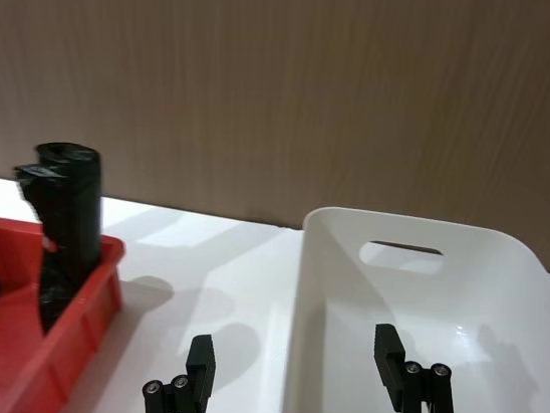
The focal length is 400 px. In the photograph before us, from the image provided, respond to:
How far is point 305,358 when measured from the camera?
1.144 ft

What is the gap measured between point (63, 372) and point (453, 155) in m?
0.41

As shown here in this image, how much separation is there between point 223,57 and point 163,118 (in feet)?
0.34

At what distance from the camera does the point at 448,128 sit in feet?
1.34

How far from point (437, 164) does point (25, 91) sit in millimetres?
486

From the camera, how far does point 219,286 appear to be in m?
0.42

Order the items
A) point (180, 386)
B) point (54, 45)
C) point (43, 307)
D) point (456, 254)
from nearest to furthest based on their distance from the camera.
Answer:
point (180, 386) → point (43, 307) → point (456, 254) → point (54, 45)

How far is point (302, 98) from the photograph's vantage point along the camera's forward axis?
1.386 feet

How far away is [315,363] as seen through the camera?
13.60 inches

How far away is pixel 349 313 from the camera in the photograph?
392mm

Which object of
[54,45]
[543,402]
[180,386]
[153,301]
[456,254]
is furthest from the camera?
[54,45]

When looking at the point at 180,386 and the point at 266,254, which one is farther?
the point at 266,254

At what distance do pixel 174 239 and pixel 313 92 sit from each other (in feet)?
0.77

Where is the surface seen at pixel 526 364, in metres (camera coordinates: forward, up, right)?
(0.295, -0.122, 0.195)

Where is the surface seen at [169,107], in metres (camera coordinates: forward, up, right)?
(0.455, 0.113, -0.120)

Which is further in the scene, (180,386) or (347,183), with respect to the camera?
(347,183)

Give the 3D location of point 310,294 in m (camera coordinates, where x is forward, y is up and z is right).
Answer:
(0.376, -0.085, 0.034)

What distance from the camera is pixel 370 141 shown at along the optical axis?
43.3 centimetres

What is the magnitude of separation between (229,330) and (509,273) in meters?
0.26

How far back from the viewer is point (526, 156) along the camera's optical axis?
40.8 centimetres

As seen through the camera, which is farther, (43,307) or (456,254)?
(456,254)

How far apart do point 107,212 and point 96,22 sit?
22.2 cm

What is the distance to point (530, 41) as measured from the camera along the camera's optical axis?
1.160ft
